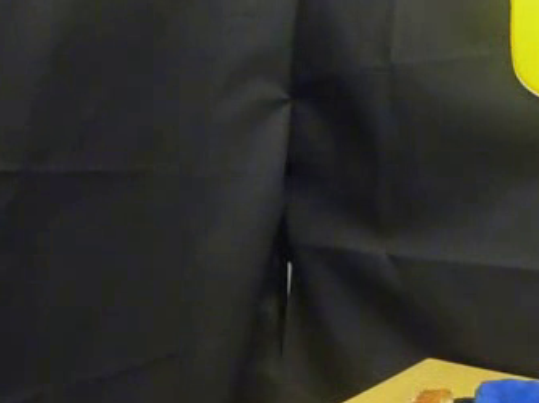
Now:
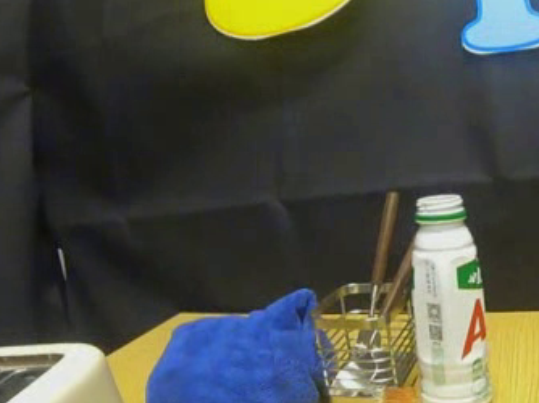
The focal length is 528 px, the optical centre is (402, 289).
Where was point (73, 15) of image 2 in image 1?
[353, 34]
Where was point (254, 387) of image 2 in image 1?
out of view
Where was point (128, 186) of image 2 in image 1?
[399, 222]
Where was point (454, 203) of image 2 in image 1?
out of view
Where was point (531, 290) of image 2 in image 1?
out of view
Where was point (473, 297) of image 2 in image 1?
out of view
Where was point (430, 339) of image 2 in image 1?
out of view
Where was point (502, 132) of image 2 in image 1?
out of view
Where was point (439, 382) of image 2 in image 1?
out of view
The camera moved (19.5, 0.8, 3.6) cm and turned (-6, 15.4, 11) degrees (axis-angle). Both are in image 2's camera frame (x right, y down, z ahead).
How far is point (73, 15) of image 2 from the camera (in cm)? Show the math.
Same point in image 1: (353, 34)
Lens distortion: too large to triangulate
Depth ≈ 71.2 cm
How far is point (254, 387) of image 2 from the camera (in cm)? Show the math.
Same point in image 1: out of view, so can't triangulate
Depth ≈ 43.7 cm
